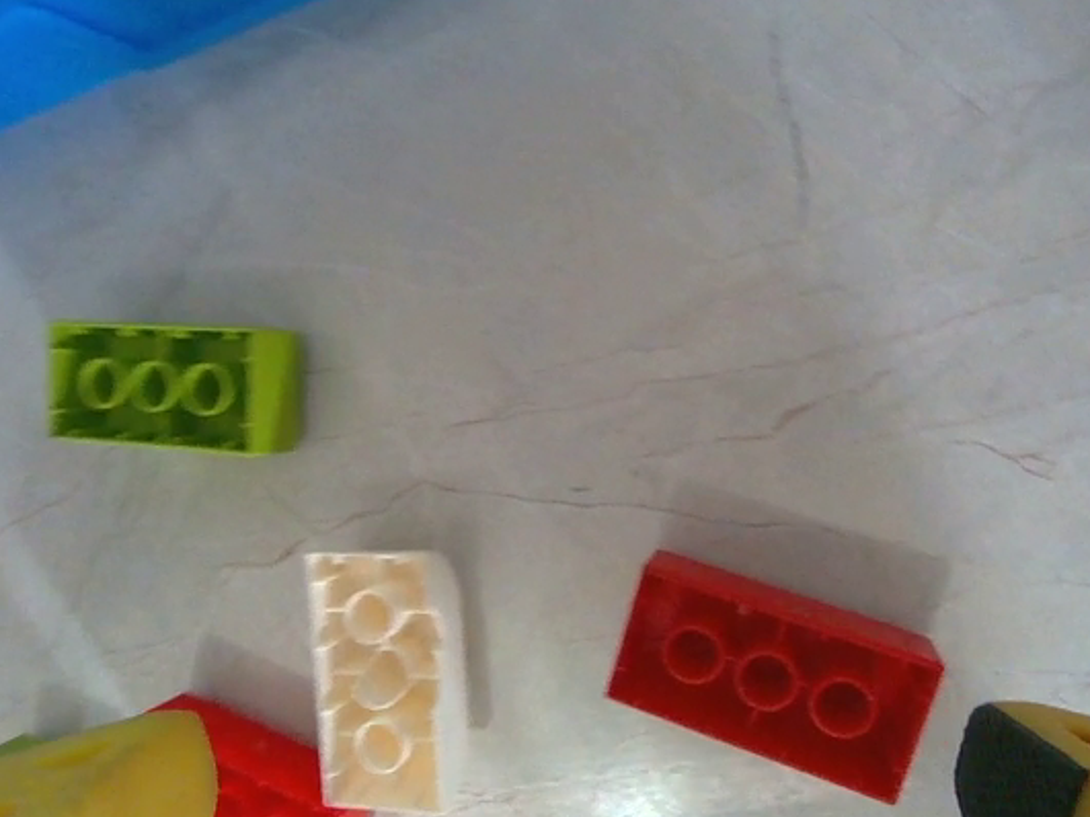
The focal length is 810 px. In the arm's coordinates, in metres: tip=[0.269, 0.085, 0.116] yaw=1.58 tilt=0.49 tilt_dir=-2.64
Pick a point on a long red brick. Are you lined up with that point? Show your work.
Long red brick: pixel (774, 676)
Spot straight below the gripper: (680, 595)
Offset right in the picture ≈ 0.020 m
Offset up in the picture ≈ -0.017 m
Picture right, in the arm's axes = (cos(yaw), sin(yaw)) = (cos(1.58), sin(1.58)) = (-0.009, 1.000)
Picture up, in the arm's axes = (-sin(yaw), cos(yaw)) = (-1.000, -0.009)
Move = offset right × picture right + offset up × picture up = 0.020 × (-0.009, 1.000) + (-0.017) × (-1.000, -0.009) = (0.017, 0.020) m
Target = tip + move = (0.269, 0.085) + (0.017, 0.020) = (0.286, 0.105) m
Distance to move = √(0.017² + 0.020²) = 0.026 m
Lined up (within 0.02 m)? 0.026 ≥ 0.02, so no
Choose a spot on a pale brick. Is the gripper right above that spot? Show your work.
Pale brick: pixel (393, 676)
Spot straight below the gripper: (680, 595)
Offset right in the picture ≈ -0.070 m
Offset up in the picture ≈ -0.022 m
Picture right, in the arm's axes = (cos(yaw), sin(yaw)) = (cos(1.58), sin(1.58)) = (-0.009, 1.000)
Picture up, in the arm's axes = (-sin(yaw), cos(yaw)) = (-1.000, -0.009)
Move = offset right × picture right + offset up × picture up = -0.070 × (-0.009, 1.000) + (-0.022) × (-1.000, -0.009) = (0.023, -0.070) m
Target = tip + move = (0.269, 0.085) + (0.023, -0.070) = (0.292, 0.015) m
Distance to move = √(0.023² + (-0.070)²) = 0.074 m
Lined up (within 0.02 m)? 0.074 ≥ 0.02, so no
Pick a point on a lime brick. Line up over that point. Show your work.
Lime brick: pixel (173, 386)
Spot straight below the gripper: (680, 595)
Offset right in the picture ≈ -0.129 m
Offset up in the picture ≈ 0.048 m
Picture right, in the arm's axes = (cos(yaw), sin(yaw)) = (cos(1.58), sin(1.58)) = (-0.009, 1.000)
Picture up, in the arm's axes = (-sin(yaw), cos(yaw)) = (-1.000, -0.009)
Move = offset right × picture right + offset up × picture up = -0.129 × (-0.009, 1.000) + 0.048 × (-1.000, -0.009) = (-0.047, -0.129) m
Target = tip + move = (0.269, 0.085) + (-0.047, -0.129) = (0.222, -0.044) m
Distance to move = √((-0.047)² + (-0.129)²) = 0.137 m
Already lined up (within 0.02 m)? 0.137 ≥ 0.02, so no
